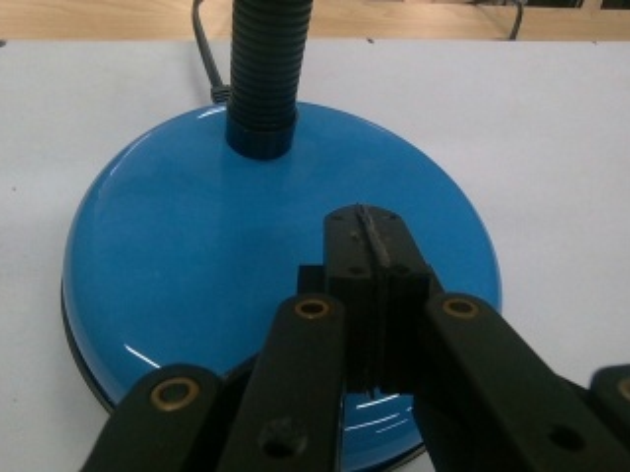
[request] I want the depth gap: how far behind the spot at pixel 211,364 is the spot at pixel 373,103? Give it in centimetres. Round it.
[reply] My estimate is 12 cm.
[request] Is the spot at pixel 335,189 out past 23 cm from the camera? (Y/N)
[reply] N
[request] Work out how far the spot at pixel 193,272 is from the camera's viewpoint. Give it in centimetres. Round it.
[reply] That's 12 cm.
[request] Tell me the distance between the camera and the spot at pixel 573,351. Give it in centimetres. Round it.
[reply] Looks like 15 cm.
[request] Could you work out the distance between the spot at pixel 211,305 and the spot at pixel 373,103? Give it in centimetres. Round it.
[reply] Roughly 15 cm in a straight line.
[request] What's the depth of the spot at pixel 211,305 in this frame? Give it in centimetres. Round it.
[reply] The camera is 11 cm from the spot at pixel 211,305.
